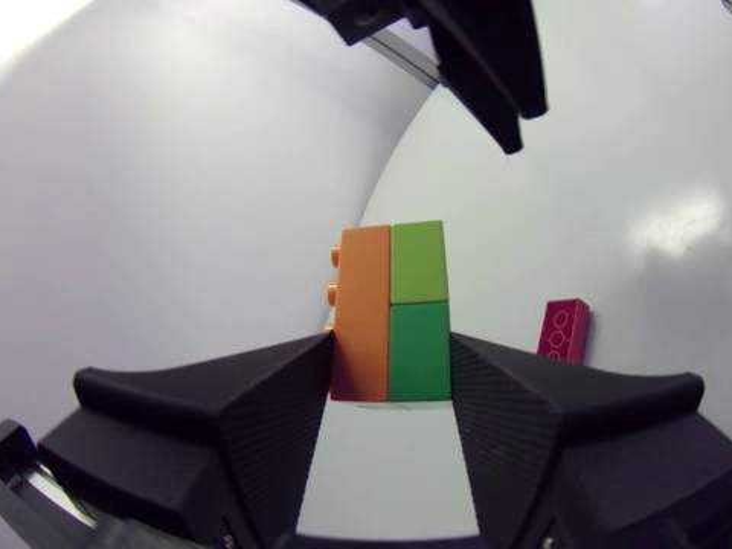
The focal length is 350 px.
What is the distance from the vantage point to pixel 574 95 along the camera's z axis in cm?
33.0

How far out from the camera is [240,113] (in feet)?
2.637

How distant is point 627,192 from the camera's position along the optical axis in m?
0.228

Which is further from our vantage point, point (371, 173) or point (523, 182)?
point (371, 173)

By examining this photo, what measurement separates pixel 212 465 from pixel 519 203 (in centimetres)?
39.2

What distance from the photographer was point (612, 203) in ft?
0.790

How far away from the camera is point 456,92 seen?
0.189 meters

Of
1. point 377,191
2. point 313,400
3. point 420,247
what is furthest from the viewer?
point 377,191

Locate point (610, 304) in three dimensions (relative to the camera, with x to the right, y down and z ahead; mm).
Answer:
(183, 26, 213)

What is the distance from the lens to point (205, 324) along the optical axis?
2.193 ft

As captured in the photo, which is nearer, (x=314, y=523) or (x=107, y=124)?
(x=314, y=523)

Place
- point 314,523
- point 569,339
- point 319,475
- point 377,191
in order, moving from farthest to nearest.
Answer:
point 377,191, point 319,475, point 314,523, point 569,339

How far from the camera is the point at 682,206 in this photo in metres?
0.174

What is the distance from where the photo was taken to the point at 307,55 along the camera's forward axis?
950mm

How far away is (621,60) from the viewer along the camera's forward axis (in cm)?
26.4

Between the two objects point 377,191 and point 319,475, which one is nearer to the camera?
point 319,475

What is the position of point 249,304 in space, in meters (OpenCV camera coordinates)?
(-0.254, 0.067, 0.726)

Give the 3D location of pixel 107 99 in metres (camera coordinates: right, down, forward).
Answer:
(-0.677, -0.426, 0.620)

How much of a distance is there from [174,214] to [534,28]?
765 mm

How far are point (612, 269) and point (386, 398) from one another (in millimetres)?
228

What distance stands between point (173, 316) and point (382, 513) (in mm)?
549

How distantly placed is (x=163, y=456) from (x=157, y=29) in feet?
3.865

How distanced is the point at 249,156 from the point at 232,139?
65mm
